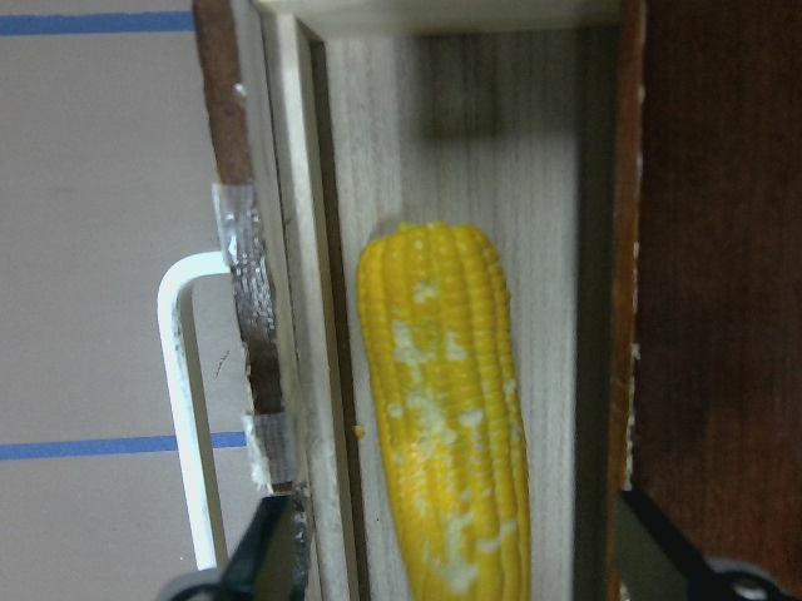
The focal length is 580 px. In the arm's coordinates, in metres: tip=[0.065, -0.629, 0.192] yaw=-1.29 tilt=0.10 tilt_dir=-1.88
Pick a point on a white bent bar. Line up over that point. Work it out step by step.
White bent bar: pixel (177, 319)
Going straight down, the gripper lands at: (438, 473)
Offset right in the picture ≈ -0.082 m
Offset up in the picture ≈ 0.049 m
Picture right, in the arm's axes = (cos(yaw), sin(yaw)) = (cos(-1.29), sin(-1.29)) = (0.277, -0.961)
Picture up, in the arm's axes = (-sin(yaw), cos(yaw)) = (0.961, 0.277)
Move = offset right * picture right + offset up * picture up = -0.082 * (0.277, -0.961) + 0.049 * (0.961, 0.277) = (0.024, 0.092) m
New position = tip + move = (0.065, -0.629) + (0.024, 0.092) = (0.089, -0.537) m
Length of the move = sqrt(0.024^2 + 0.092^2) = 0.095 m
Lined up before the move (within 0.02 m)? 0.095 >= 0.02, so no
